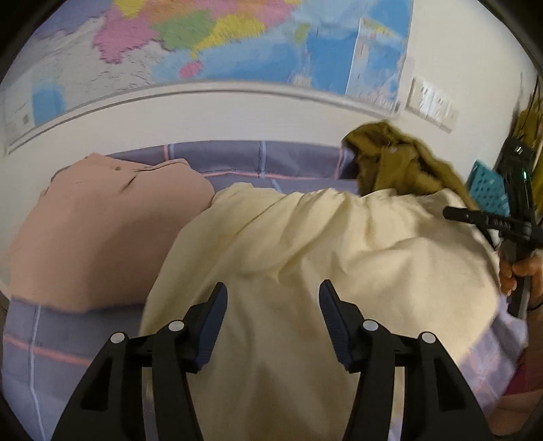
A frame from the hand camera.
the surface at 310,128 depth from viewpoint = 346 millimeters
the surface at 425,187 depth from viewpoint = 299 millimeters
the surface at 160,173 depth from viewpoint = 230 millimeters
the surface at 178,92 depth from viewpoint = 248 millimeters
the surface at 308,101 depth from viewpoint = 307 millimeters
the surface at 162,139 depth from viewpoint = 293 millimeters
